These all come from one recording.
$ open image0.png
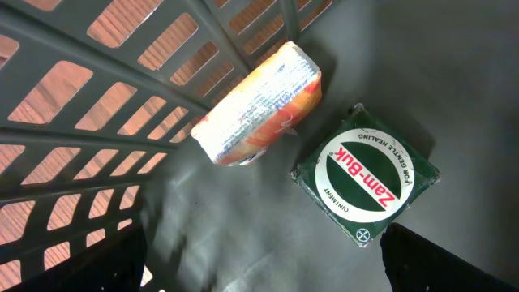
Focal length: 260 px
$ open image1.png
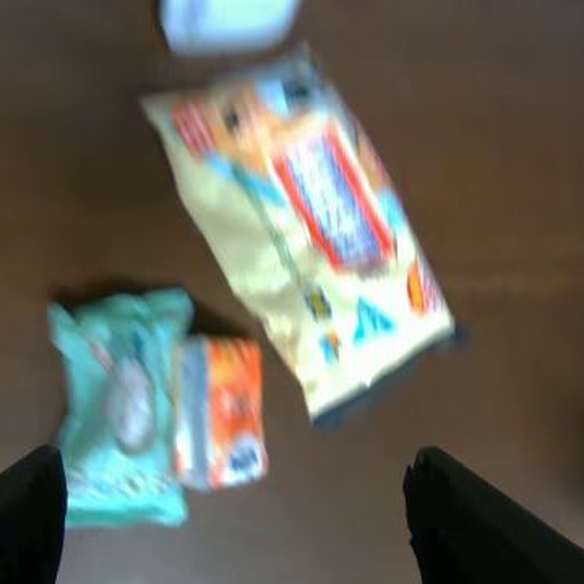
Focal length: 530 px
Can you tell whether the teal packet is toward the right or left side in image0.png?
right
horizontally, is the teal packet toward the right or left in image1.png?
left
